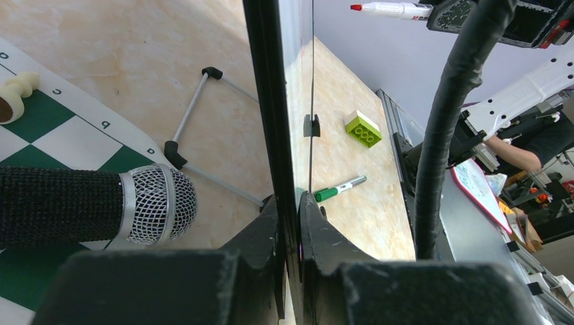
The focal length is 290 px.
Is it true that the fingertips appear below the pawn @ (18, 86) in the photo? Yes.
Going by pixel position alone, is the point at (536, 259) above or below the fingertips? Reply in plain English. The point at (536, 259) appears below the fingertips in the picture.
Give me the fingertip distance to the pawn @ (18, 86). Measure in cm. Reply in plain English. The pawn @ (18, 86) sits 18.6 cm from the gripper's fingertips.
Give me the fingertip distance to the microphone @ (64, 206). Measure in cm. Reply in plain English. The microphone @ (64, 206) sits 11.1 cm from the gripper's fingertips.
